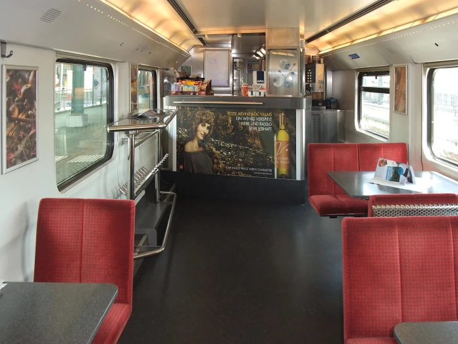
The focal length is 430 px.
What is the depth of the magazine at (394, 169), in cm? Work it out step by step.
Opposite edges: (376, 167), (414, 176)
True span ≈ 30.4 cm
Apparent span = √((414 − 376)² + (176 − 167)²) = 39 px
Distance from the camera = focal length × true span / apparent span = 430 × 30.4 / 39 = 335.2 cm
